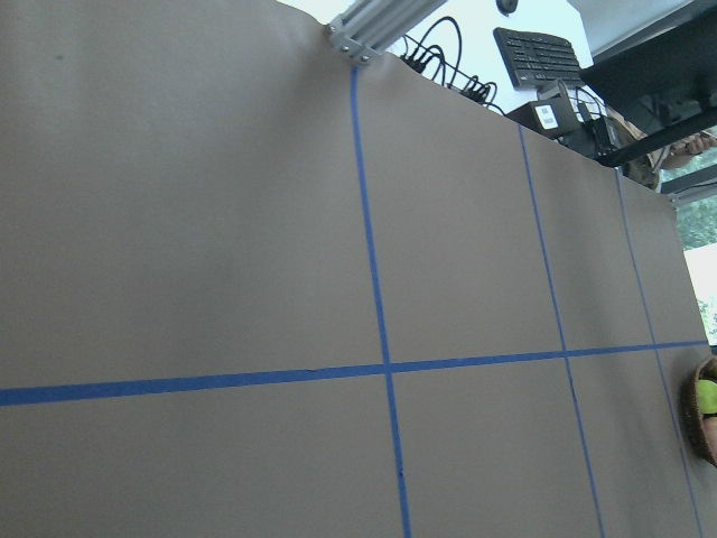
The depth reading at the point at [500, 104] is 1104 mm.
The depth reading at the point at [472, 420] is 608 mm.
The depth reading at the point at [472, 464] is 588 mm.
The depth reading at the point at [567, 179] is 983 mm.
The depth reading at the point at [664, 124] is 1268 mm.
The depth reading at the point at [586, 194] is 1029 mm.
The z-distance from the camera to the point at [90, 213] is 375 mm.
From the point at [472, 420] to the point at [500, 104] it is 744 mm.
